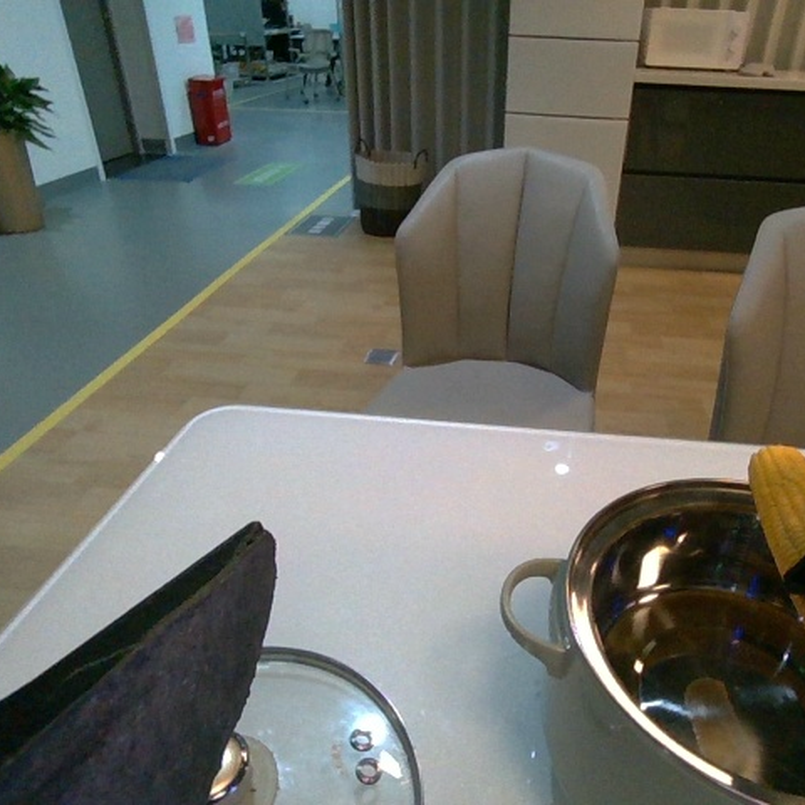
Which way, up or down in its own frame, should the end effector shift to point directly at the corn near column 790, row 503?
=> In gripper coordinates, pointing straight at the corn near column 790, row 503 requires the gripper to move down.
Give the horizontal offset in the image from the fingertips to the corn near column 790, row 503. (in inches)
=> 6.0 in right to line up with the corn near column 790, row 503.
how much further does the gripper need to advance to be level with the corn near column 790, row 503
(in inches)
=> About 8.1 in, forward only.
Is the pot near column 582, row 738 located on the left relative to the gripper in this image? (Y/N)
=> N
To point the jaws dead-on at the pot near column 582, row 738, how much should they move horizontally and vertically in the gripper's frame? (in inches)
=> The in-plane displacement from the gripper axis to the pot near column 582, row 738 amounts to 1.8 in right and 10.8 in down.
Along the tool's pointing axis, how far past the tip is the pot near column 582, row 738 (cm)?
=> Estimated 15.3 cm.
